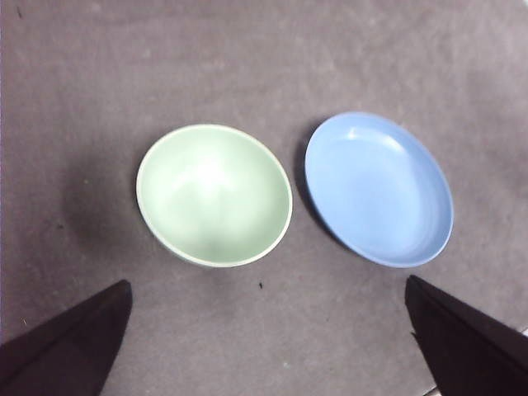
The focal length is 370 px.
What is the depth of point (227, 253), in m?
0.333
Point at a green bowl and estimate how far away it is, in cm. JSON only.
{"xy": [213, 190], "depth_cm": 37.6}
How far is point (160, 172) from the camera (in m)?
0.337
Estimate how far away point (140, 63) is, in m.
0.419
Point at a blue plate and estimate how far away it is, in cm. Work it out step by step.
Pixel: (380, 193)
Edges: (317, 128), (440, 251)
Span in pixels = sqrt((440 - 317)^2 + (251 - 128)^2) = 174 px
True span ≈ 19.7 cm
Distance = focal length * true span / span in pixels = 370 * 19.7 / 174 = 41.9 cm
